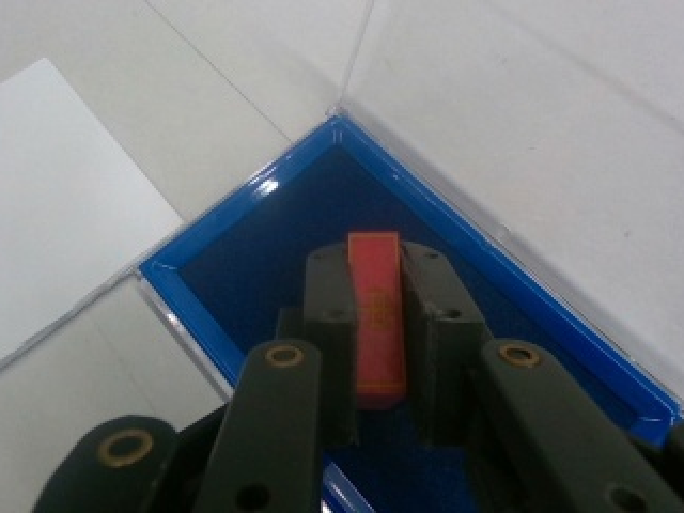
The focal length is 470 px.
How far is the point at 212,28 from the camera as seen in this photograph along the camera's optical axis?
0.194 metres

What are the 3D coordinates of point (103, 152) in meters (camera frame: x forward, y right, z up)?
(0.170, -0.089, 0.039)

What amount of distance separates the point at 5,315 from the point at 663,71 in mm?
253

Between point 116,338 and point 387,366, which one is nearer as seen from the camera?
point 387,366

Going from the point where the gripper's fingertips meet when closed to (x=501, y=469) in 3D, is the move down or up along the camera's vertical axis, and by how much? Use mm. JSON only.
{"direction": "down", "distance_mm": 21}

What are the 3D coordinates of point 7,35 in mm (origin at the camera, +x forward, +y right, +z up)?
(195, -144, 96)

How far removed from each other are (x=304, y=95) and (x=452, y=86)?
0.057m

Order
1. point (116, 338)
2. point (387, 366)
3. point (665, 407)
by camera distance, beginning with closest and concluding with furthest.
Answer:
point (387, 366) → point (665, 407) → point (116, 338)

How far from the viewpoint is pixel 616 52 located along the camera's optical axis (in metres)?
0.186

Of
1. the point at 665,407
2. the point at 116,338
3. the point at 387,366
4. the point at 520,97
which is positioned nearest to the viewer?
the point at 387,366

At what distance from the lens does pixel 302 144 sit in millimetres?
151

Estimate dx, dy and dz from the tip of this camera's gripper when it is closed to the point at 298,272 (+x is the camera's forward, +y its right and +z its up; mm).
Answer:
(23, -19, 4)

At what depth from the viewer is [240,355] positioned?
12.6 cm

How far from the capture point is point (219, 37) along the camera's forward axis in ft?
0.631

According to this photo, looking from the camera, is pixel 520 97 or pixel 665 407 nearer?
pixel 665 407

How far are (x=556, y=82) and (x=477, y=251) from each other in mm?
91

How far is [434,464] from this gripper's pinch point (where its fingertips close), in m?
0.047

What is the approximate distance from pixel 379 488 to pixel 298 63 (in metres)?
0.156

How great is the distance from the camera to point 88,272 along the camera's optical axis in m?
0.151

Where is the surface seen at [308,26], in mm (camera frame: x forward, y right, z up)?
(194, -14, 97)

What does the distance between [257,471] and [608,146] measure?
0.562 feet

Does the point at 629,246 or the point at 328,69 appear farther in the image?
the point at 328,69

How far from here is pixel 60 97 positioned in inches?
7.11

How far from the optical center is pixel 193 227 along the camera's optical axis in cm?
14.0

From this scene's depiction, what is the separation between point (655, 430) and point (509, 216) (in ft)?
0.242

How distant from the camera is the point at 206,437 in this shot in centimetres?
6.5

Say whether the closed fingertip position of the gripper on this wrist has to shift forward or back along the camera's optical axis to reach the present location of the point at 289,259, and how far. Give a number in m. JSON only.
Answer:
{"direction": "forward", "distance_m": 0.025}
